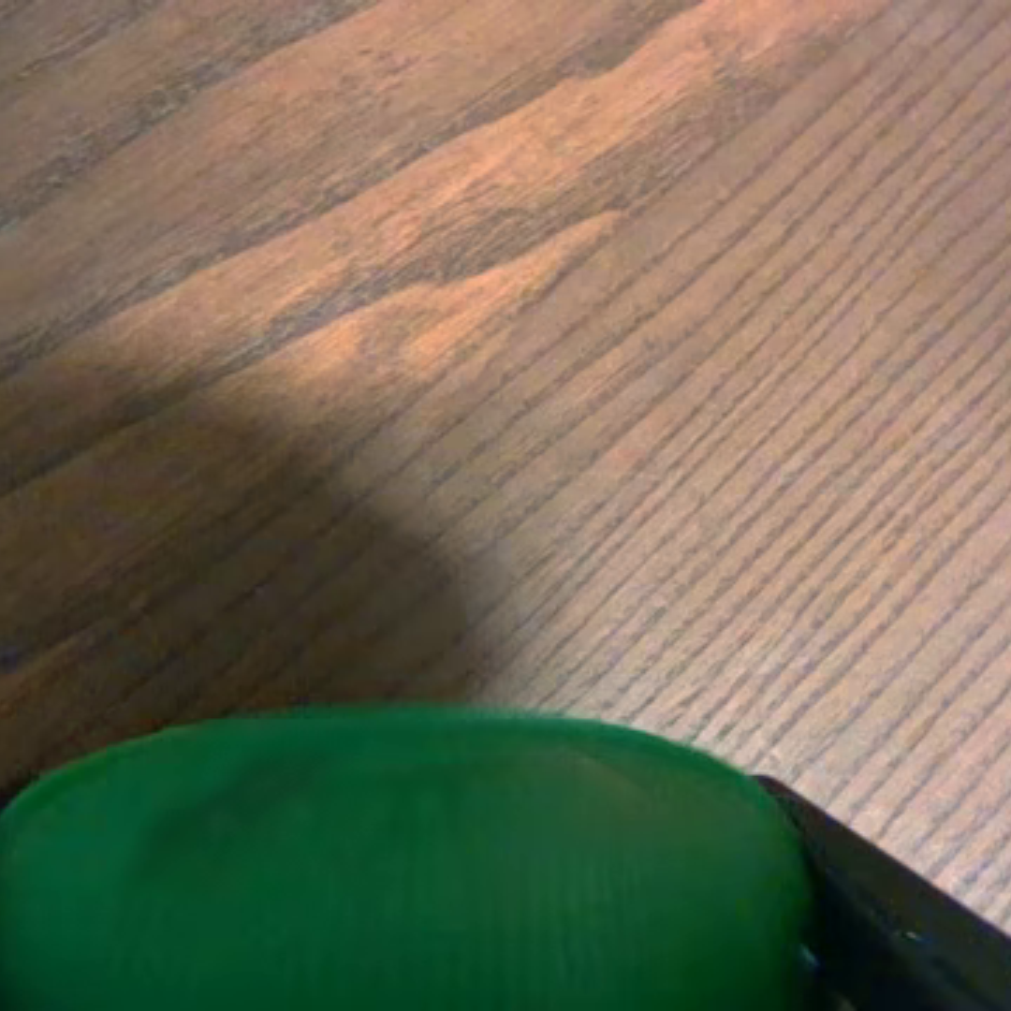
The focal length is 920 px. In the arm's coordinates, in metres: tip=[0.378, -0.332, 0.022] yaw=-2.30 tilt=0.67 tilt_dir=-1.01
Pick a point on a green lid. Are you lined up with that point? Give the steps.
Green lid: pixel (341, 857)
Spot straight below the gripper: (373, 829)
Error right in the image ≈ -0.008 m
Error up in the image ≈ 0.003 m
Image right, in the arm's axes = (cos(yaw), sin(yaw)) = (cos(-2.30), sin(-2.30)) = (-0.666, -0.746)
Image up, in the arm's axes = (-sin(yaw), cos(yaw)) = (0.746, -0.666)
Move = error right × image right + error up × image up = -0.008 × (-0.666, -0.746) + 0.003 × (0.746, -0.666) = (0.008, 0.004) m
Target = tip + move = (0.378, -0.332) + (0.008, 0.004) = (0.386, -0.328) m
Distance to move = √(0.008² + 0.004²) = 0.009 m
Lined up (within 0.02 m)? 0.009 < 0.02, so yes
